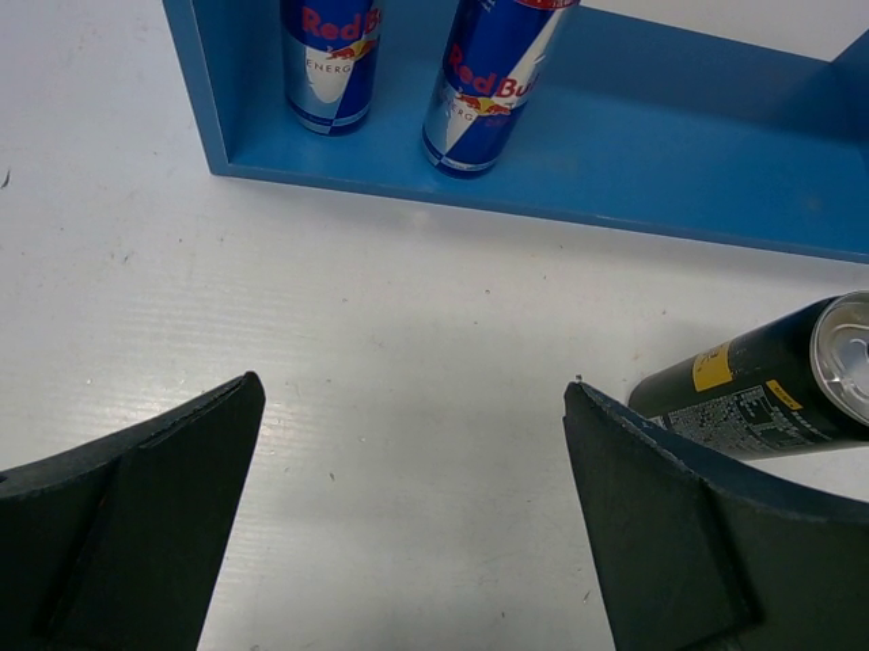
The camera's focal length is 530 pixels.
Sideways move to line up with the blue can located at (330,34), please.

Left: 4.7 cm

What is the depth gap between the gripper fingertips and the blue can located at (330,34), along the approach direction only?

19.4 cm

